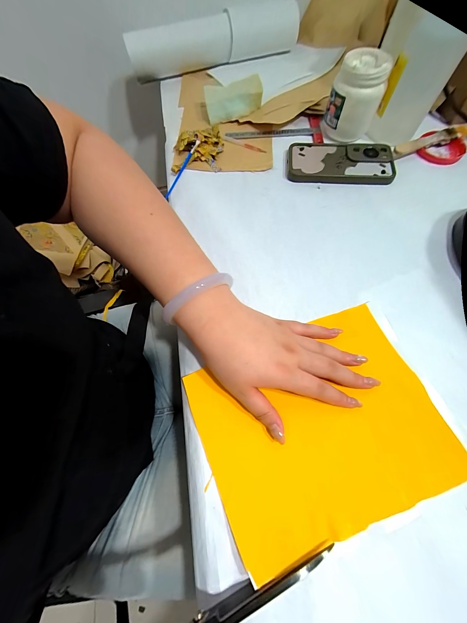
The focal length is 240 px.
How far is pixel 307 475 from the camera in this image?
23.8cm

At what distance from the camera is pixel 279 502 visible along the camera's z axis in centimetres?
22.7

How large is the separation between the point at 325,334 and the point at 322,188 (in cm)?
24.1

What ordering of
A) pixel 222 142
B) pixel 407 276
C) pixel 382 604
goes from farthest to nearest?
pixel 222 142
pixel 407 276
pixel 382 604

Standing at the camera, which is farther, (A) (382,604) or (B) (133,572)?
(B) (133,572)

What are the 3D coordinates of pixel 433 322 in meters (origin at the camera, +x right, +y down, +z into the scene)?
(0.240, 0.013, 0.284)

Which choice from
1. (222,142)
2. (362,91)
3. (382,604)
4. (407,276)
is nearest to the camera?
(382,604)

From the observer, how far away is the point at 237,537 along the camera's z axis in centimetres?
21.3

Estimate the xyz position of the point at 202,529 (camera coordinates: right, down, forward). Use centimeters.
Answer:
(-3.0, 20.5, 22.3)

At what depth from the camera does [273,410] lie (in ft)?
0.78

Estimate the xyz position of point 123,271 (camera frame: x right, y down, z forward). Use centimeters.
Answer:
(-34.6, -12.5, 74.5)

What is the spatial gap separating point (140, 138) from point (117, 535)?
907 millimetres

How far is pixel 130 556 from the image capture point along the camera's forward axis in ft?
1.02

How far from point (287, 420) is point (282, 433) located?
0.02 meters

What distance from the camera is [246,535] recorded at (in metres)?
0.21

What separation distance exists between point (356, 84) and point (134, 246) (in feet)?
1.32

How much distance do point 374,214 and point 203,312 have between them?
300mm

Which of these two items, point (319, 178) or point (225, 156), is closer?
point (319, 178)

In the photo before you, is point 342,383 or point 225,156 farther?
point 225,156

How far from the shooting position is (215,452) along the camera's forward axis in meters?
0.24

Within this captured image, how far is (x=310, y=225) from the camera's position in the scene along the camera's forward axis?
344 mm

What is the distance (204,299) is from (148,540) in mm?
334

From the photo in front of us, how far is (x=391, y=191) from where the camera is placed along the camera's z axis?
14.39 inches
